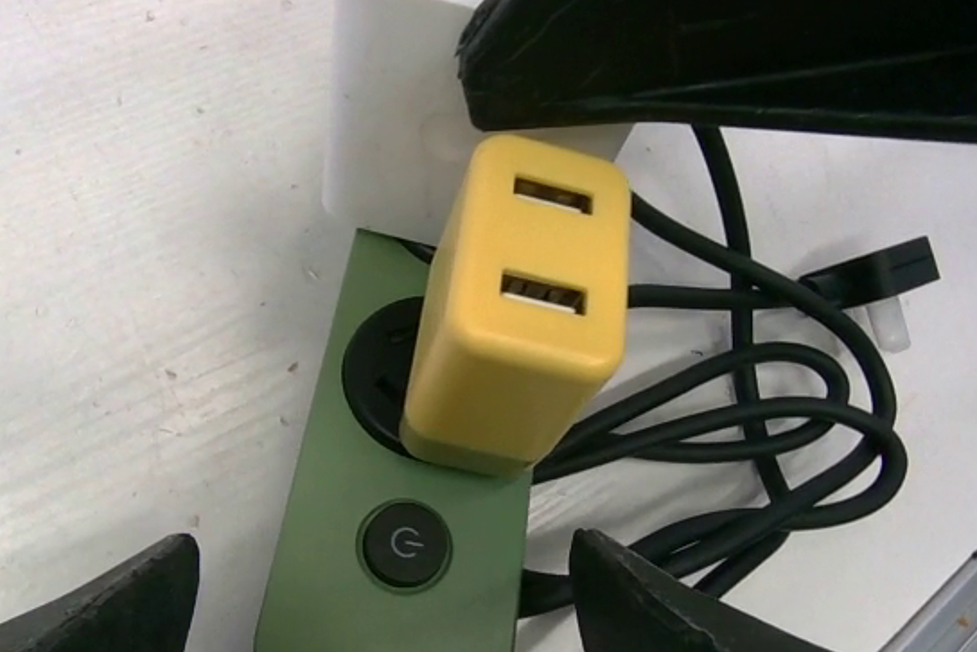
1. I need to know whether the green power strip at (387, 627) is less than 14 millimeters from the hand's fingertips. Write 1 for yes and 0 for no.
0
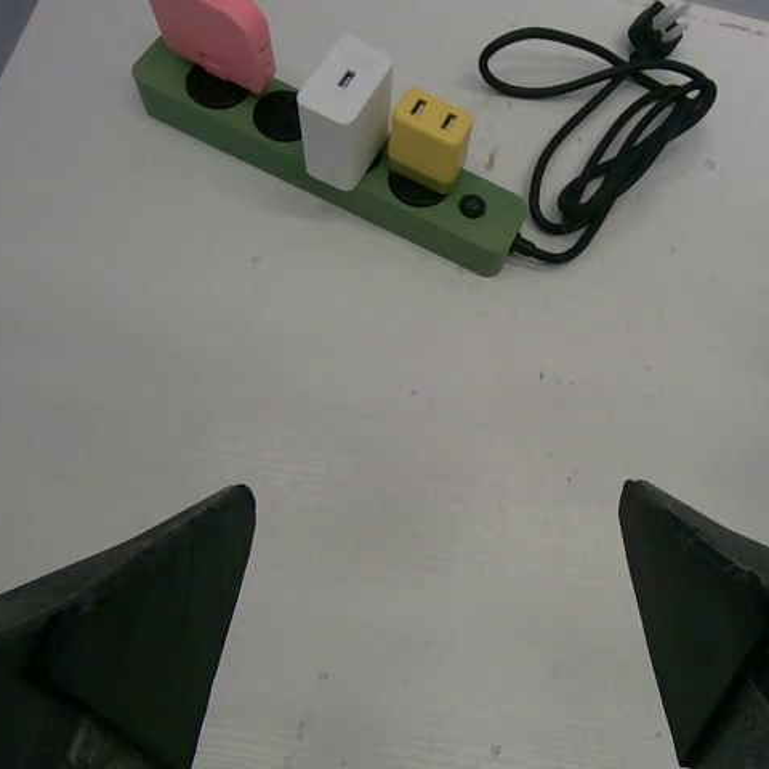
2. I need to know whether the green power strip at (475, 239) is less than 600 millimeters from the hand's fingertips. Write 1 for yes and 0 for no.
1
